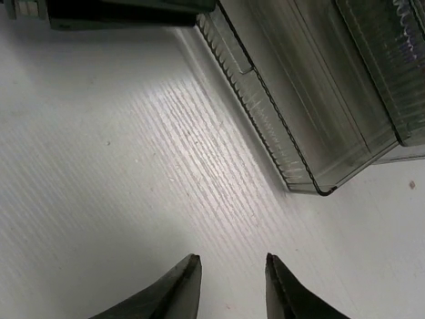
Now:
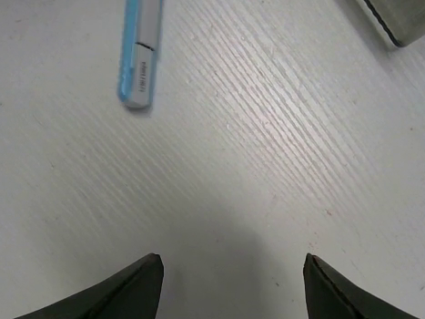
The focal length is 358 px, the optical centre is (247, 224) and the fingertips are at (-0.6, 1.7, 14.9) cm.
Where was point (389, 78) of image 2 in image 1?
[283, 212]
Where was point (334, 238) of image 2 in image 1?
out of view
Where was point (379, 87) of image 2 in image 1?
[276, 217]
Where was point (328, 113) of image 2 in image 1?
[236, 231]
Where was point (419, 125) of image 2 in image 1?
[303, 248]
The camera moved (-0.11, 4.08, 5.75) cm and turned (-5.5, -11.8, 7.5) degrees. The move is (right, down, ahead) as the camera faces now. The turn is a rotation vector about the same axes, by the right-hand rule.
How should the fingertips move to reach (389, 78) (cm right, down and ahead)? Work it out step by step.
Same point in image 1: (283, 212)
Lens distortion: small
With the camera's turn undone = (283, 212) rotated by (5.5, 11.8, -7.5) degrees = (356, 166)
Disparity in y = 166 - 78 = 88 px
Pixels from centre = 166 - 224 = -58 px
Depth = (focal length × move down - pixels from centre × move ahead) / disparity = (358 × 4.08 - (-58) × 5.75) / 88 = (1460.64 - (-333.5)) / 88 = 1794.14 / 88 = 20.4 cm
Right of the camera = (x - centre x) × depth / focal length = (389 - 247) × 20.4 / 358 = 8.1 cm
Down from the camera = (y - centre y) × depth / focal length = (78 - 224) × 20.4 / 358 = -8.3 cm
From the fingertips = (right, down, depth) - fingertips = (8.1, -8.3, 20.4) - (-0.6, 1.7, 14.9) = (8.7, -10.0, 5.5) cm
Between the fingers? no
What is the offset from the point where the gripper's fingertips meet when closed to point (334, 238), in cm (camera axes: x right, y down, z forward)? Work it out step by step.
Same point in image 1: out of view, so can't triangulate
Depth by eye ≈ 21.4 cm
Right of the camera = (x - centre x) × depth / focal length = (334 - 247) × 21.4 / 358 = 5.2 cm
Down from the camera = (y - centre y) × depth / focal length = (238 - 224) × 21.4 / 358 = 0.8 cm
From the fingertips = (right, down, depth) - fingertips = (5.2, 0.8, 21.4) - (-0.6, 1.7, 14.9) = (5.8, -0.9, 6.5) cm
Between the fingers? no
